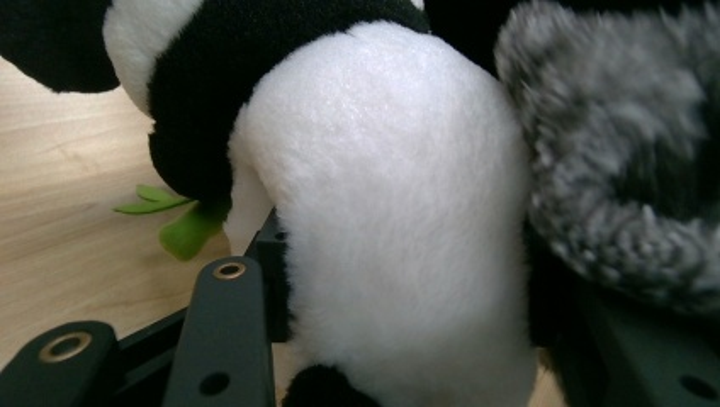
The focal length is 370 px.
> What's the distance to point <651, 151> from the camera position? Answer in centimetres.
~6.5 centimetres
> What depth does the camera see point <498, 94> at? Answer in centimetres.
~7.6 centimetres
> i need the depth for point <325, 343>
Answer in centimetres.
~7.5 centimetres
